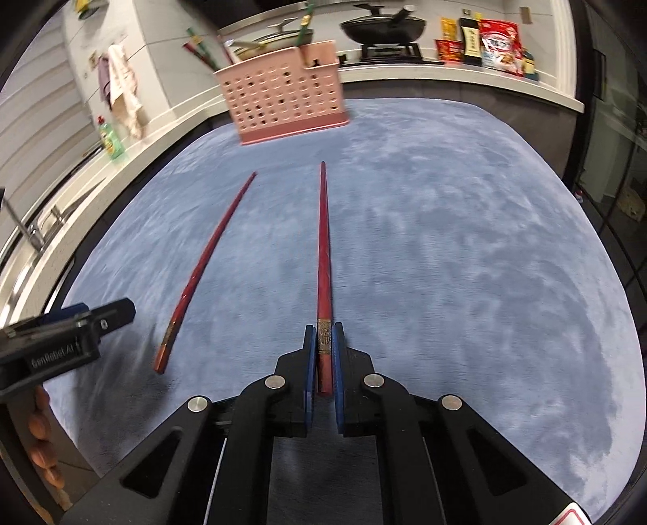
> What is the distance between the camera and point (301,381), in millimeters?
roughly 80 millimeters
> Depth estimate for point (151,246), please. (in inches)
roughly 9 inches
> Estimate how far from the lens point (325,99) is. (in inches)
roughly 12 inches
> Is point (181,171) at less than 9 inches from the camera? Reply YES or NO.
NO
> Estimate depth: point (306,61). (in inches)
roughly 12 inches
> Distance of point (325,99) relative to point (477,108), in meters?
roughly 0.32 meters
